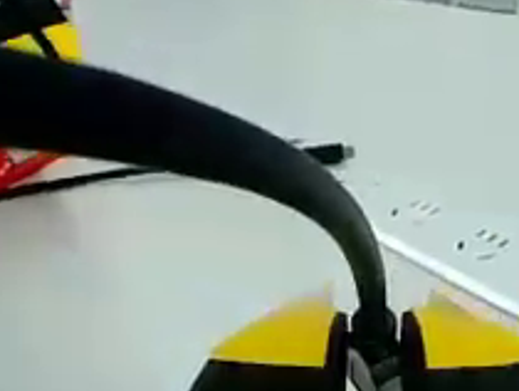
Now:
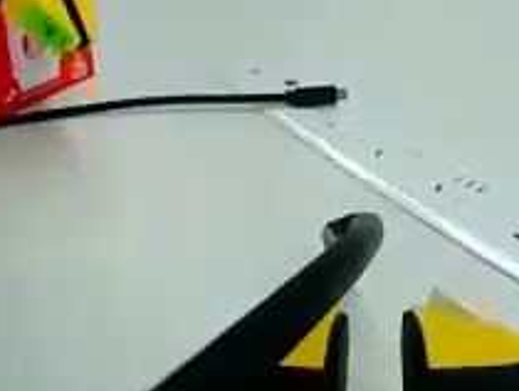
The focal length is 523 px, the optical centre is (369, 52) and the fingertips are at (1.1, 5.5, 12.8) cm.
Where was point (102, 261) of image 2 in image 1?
[104, 325]
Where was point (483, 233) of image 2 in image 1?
[511, 290]
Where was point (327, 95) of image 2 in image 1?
[334, 153]
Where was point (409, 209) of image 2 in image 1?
[430, 269]
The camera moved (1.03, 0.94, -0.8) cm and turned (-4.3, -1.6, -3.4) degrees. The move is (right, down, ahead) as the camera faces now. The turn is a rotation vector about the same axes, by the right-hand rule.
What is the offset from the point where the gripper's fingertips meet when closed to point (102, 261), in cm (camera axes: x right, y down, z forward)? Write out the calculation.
Match in image 1: (104, 325)
Lens distortion: too large to triangulate
Depth by eye ≈ 16.8 cm
Right of the camera ≈ -10.1 cm
Down from the camera ≈ 7.9 cm
From the fingertips = (right, down, depth) - fingertips = (-10.1, 7.9, 16.8) - (1.1, 5.5, 12.8) = (-11.2, 2.4, 4.0) cm
Between the fingers? no
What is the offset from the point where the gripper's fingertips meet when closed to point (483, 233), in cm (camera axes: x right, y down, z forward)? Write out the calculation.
Match in image 1: (511, 290)
Lens distortion: too large to triangulate
Depth by eye ≈ 20.5 cm
Right of the camera ≈ 4.7 cm
Down from the camera ≈ 7.5 cm
From the fingertips = (right, down, depth) - fingertips = (4.7, 7.5, 20.5) - (1.1, 5.5, 12.8) = (3.6, 2.0, 7.7) cm
Between the fingers? no
